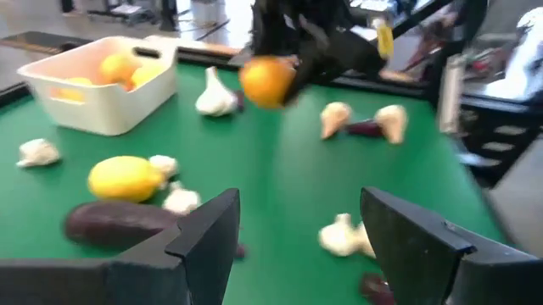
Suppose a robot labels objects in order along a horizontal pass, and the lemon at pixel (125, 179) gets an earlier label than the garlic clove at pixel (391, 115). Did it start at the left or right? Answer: left
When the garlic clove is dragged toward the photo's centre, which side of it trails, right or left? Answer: right
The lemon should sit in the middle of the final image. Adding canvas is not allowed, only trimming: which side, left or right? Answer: right
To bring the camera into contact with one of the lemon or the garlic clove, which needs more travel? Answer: the garlic clove
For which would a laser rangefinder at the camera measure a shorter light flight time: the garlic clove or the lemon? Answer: the lemon
